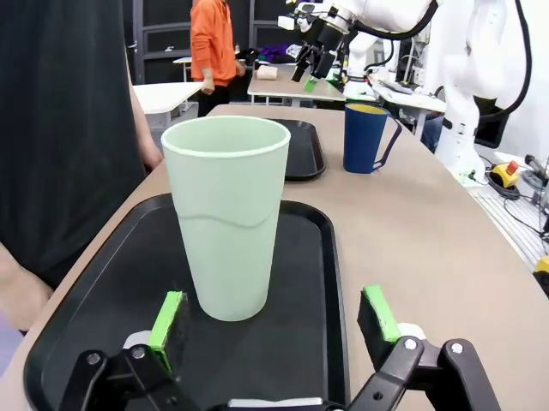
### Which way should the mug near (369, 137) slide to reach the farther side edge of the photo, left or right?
Left.

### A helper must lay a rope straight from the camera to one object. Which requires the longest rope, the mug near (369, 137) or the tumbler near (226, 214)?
The mug.

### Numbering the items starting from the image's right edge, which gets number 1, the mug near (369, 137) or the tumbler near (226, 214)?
The mug.

